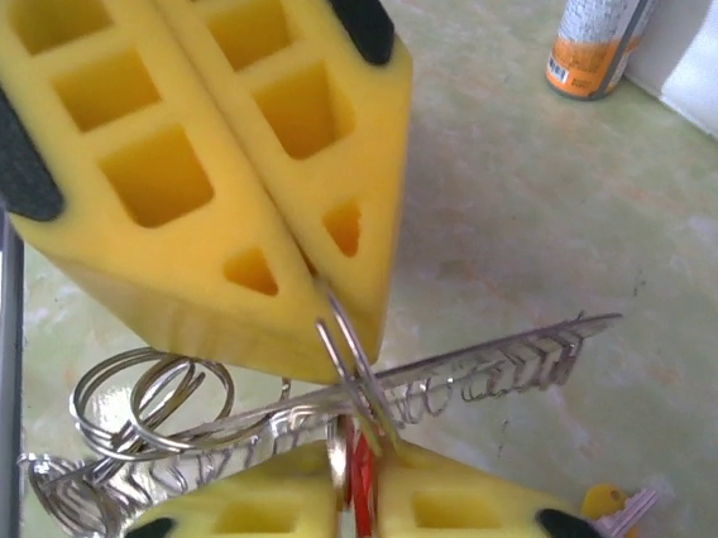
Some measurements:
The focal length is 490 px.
Behind the yellow-headed key seen at [611, 507], at a greater camera distance, sits the spot at [687, 374], by 33 mm.
From the viewpoint of this photo, the spot at [424, 115] is 359 mm away.
The yellow-headed key seen at [611, 507] and the spot at [593, 443] are 27 mm apart.
As far as I can tell, the spot at [675, 303] is 271 mm from the camera.
Of the pair the spot at [593, 443] and the spot at [650, 231], the one farther out is the spot at [650, 231].
The spot at [711, 41] appears at a camera distance of 309 mm.
The distance from the spot at [687, 374] to the spot at [417, 345] is 135 mm.
The camera depth at the spot at [417, 345] is 261 mm.
